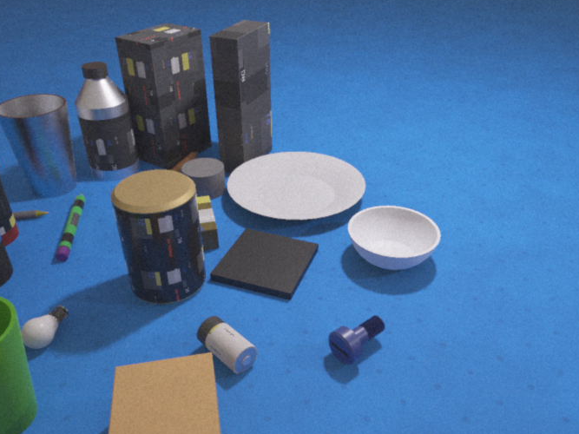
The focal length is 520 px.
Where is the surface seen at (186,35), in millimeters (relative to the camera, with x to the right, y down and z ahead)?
(-133, -235, 682)

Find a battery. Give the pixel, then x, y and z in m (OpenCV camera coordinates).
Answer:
(226, 345), at (-0.051, 0.104, 0.424)

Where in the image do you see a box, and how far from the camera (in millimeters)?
[166, 92], 682 millimeters

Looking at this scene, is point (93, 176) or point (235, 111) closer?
point (235, 111)

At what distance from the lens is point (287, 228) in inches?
23.93

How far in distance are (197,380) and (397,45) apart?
3.608 feet

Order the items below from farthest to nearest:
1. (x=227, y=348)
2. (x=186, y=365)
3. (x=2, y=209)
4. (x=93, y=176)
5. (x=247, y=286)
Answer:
(x=93, y=176)
(x=2, y=209)
(x=247, y=286)
(x=227, y=348)
(x=186, y=365)

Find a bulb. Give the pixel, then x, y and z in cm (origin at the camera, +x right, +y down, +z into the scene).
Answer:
(42, 328), at (-20.8, 9.4, 44.3)

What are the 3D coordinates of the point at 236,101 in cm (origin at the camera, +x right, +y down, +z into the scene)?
(-6.6, -14.5, 65.8)

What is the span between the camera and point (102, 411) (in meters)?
0.399

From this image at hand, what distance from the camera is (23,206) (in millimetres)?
652

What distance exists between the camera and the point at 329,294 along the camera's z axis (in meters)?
0.511

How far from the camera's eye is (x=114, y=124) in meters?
0.668

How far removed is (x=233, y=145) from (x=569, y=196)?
0.441 m

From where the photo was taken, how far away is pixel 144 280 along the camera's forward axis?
0.482m

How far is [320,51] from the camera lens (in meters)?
1.225

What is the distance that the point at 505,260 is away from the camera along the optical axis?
55.5 cm

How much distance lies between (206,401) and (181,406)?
0.052 feet

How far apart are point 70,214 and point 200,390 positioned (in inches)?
13.55

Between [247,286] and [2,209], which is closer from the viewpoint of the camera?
[247,286]
